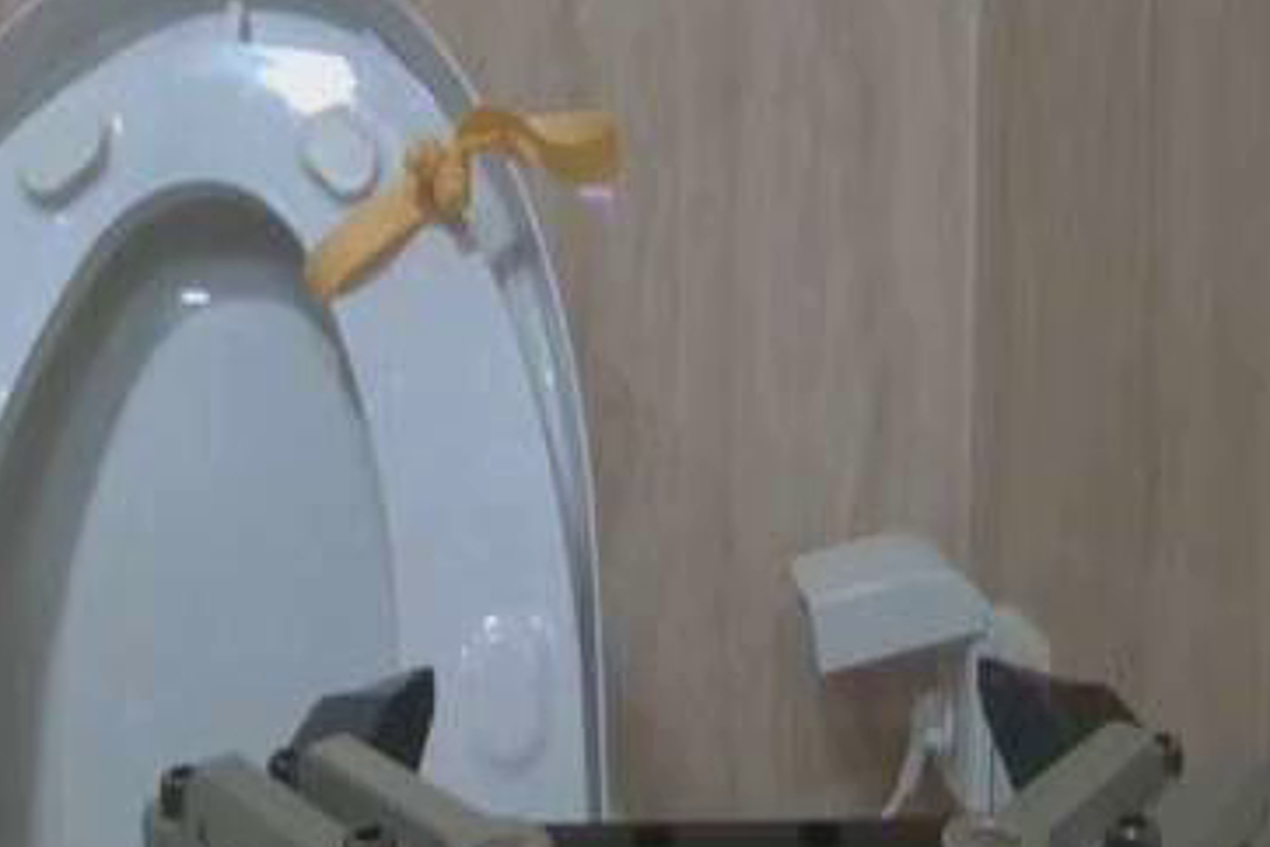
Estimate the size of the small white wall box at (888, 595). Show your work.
True span ≈ 10.5 cm
Edges: (808, 614), (965, 578)
Span in the image = √((965 − 808)² + (614 − 578)²) = 161 px
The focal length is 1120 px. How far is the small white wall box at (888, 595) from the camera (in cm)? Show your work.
Depth = focal length × true span ÷ span in the image = 1120 × 10.5 ÷ 161 = 73.0 cm
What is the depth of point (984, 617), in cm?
72.1
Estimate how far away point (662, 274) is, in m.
0.837
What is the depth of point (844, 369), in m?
0.843
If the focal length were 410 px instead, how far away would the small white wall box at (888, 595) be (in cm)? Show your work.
Depth = focal length × true span ÷ span in the image = 410 × 10.5 ÷ 161 = 26.7 cm
